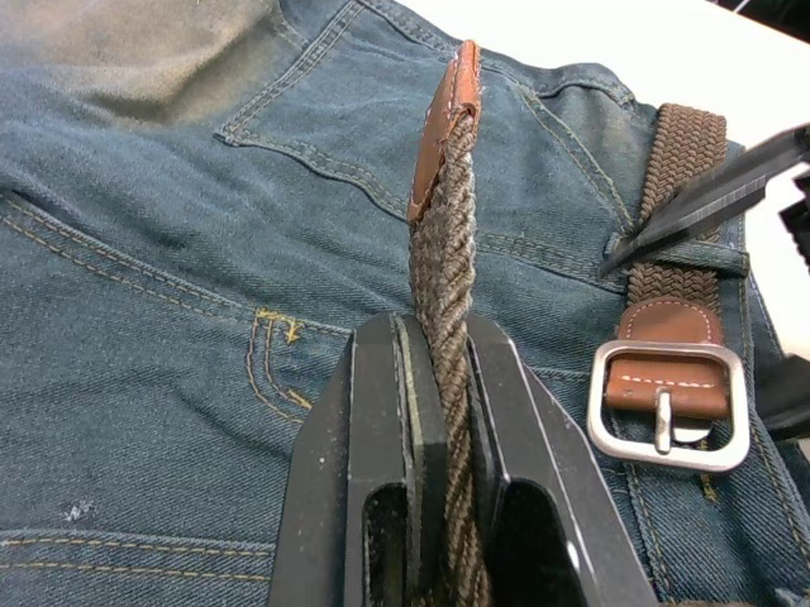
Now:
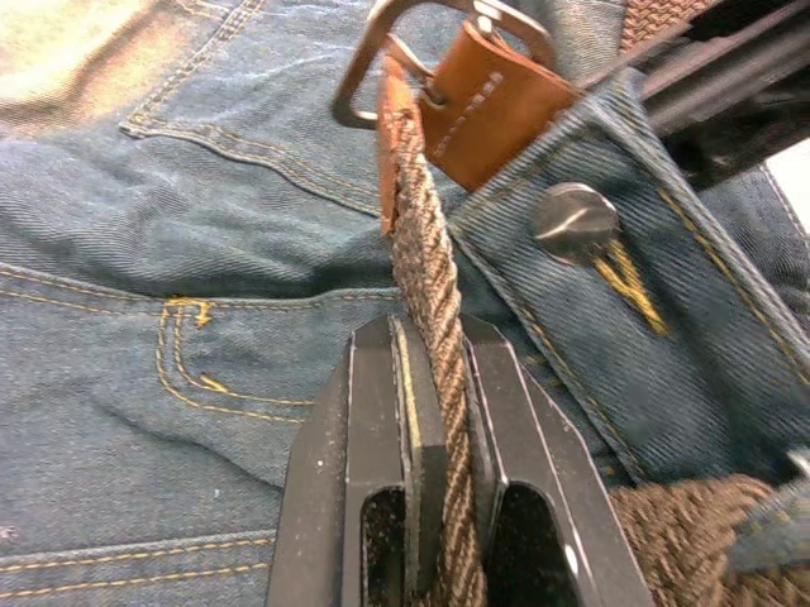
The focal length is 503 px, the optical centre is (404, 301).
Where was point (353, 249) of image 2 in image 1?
hidden
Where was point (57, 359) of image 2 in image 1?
[147, 348]
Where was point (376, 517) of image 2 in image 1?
on the gripper
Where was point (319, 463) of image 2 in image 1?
on the gripper
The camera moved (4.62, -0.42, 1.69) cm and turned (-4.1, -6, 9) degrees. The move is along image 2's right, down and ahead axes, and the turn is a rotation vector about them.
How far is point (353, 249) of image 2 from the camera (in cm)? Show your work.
Match in image 1: hidden, so can't triangulate
Estimated depth ≈ 17.3 cm
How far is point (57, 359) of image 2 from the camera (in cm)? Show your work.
Match in image 1: (147, 348)
Lens distortion: small
Without the rotation = (147, 348) rotated by (4.1, 6, -9) degrees = (219, 344)
Disparity in x = 219 − 57 = 162 px
Pixels from centre = 219 − 404 = -185 px
Depth = (focal length × move right − pixels from centre × move ahead) ÷ disparity = (503 × 4.62 − (-185) × 1.69) ÷ 162 = (2323.86 − (-312.65)) ÷ 162 = 2636.51 ÷ 162 = 16.3 cm
